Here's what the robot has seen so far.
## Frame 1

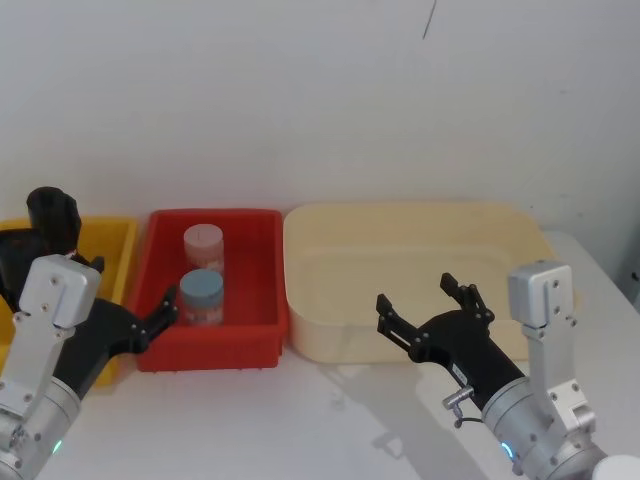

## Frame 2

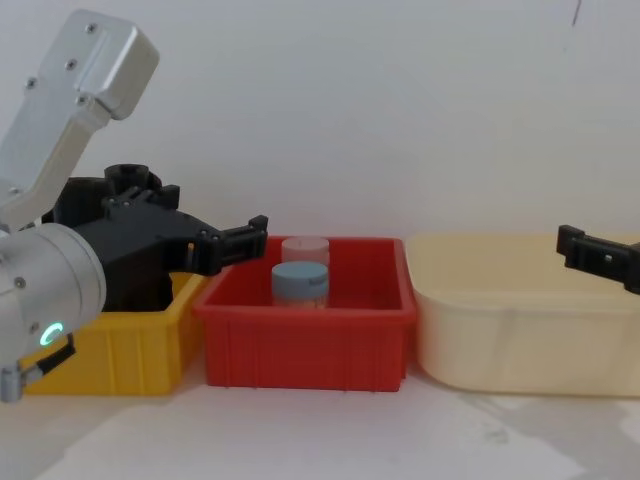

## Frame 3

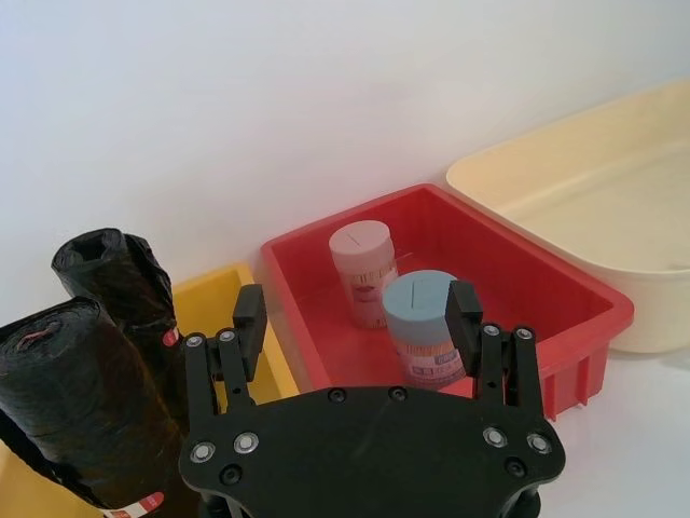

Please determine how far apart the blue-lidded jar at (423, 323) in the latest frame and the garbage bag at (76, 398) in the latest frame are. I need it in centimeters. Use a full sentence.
Taking depth into account, the blue-lidded jar at (423, 323) in the latest frame and the garbage bag at (76, 398) in the latest frame are 17.0 cm apart.
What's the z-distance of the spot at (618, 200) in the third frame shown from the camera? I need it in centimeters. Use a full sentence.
The depth of the spot at (618, 200) in the third frame shown is 44.1 cm.
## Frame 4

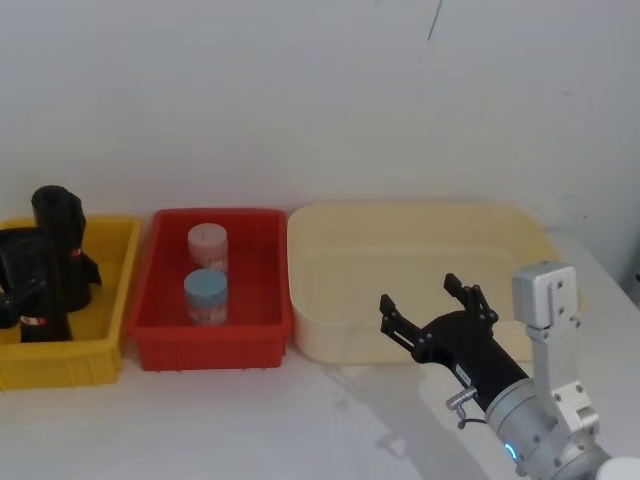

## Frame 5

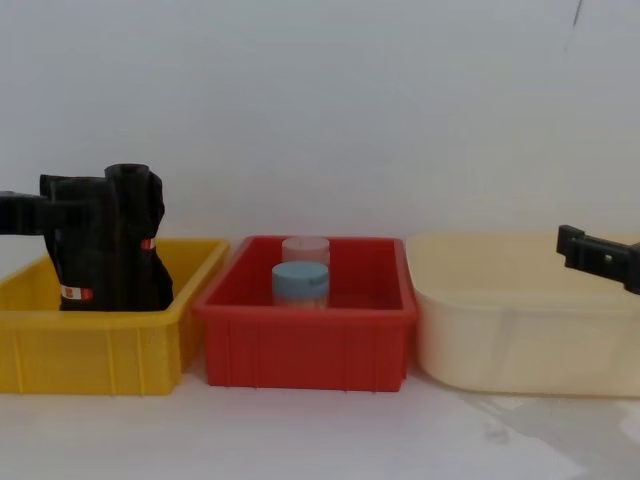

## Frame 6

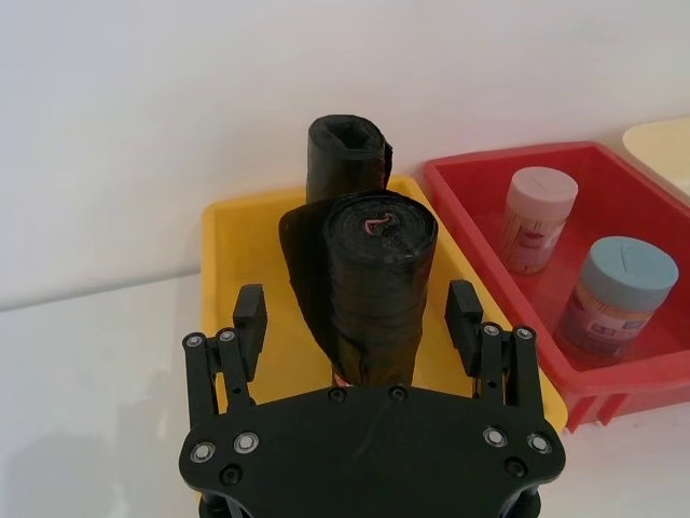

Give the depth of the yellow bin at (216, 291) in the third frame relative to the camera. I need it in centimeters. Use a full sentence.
By my estimate, the yellow bin at (216, 291) in the third frame is 37.7 cm from the camera.
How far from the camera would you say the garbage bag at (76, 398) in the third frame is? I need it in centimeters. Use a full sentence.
The camera depth at the garbage bag at (76, 398) in the third frame is 16.2 cm.
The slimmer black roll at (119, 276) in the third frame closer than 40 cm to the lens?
Yes.
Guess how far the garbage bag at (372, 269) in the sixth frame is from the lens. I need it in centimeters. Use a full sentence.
Seen from the camera, the garbage bag at (372, 269) in the sixth frame lies at a depth of 15.8 cm.
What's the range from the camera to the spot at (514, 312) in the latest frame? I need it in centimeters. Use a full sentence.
The camera sees the spot at (514, 312) in the latest frame at a depth of 26.3 cm.
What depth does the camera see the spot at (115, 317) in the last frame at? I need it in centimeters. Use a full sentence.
The camera's distance to the spot at (115, 317) in the last frame comes out to 35.9 cm.
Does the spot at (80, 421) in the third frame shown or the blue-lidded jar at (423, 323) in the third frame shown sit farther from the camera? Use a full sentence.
Of the spot at (80, 421) in the third frame shown and the blue-lidded jar at (423, 323) in the third frame shown, the one sitting further away is the blue-lidded jar at (423, 323) in the third frame shown.
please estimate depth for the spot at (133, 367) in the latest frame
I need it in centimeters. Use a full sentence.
The spot at (133, 367) in the latest frame sits 32.2 cm from the camera.
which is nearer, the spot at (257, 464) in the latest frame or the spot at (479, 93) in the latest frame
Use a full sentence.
Between the spot at (479, 93) in the latest frame and the spot at (257, 464) in the latest frame, the nearer to the camera turns out to be the spot at (257, 464) in the latest frame.
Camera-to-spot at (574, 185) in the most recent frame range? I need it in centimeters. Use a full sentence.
From the lens, the spot at (574, 185) in the most recent frame is about 33.4 cm away.
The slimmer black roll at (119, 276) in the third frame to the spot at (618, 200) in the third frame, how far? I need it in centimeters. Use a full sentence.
The 3D distance between the slimmer black roll at (119, 276) in the third frame and the spot at (618, 200) in the third frame comes to 46.6 cm.
